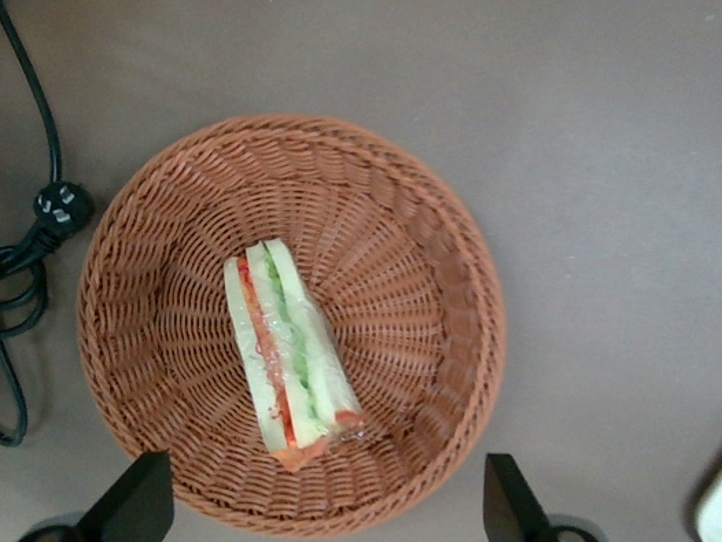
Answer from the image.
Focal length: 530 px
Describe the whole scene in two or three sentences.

Seen from above, a round brown woven basket sits on a plain grey surface with a sandwich in clear wrapping inside it. A black cable with a plug lies to the left, and two dark gripper fingers show at the bottom edge. Part of a whitish object is just visible at the lower right.

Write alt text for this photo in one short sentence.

A wrapped sandwich lies in a round woven basket on a grey surface.

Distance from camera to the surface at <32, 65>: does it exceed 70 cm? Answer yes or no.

no

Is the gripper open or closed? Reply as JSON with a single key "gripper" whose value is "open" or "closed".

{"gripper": "open"}

